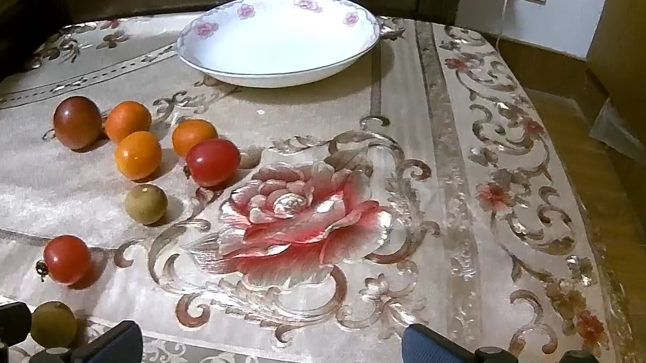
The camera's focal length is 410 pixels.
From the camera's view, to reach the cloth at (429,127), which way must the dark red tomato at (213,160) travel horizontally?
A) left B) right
B
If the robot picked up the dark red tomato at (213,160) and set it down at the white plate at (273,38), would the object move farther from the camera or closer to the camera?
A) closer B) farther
B
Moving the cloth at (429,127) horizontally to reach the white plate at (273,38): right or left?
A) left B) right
A
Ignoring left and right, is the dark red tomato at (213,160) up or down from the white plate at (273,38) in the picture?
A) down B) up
A
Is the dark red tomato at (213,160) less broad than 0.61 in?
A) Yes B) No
B
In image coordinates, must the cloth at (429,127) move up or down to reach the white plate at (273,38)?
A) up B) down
A
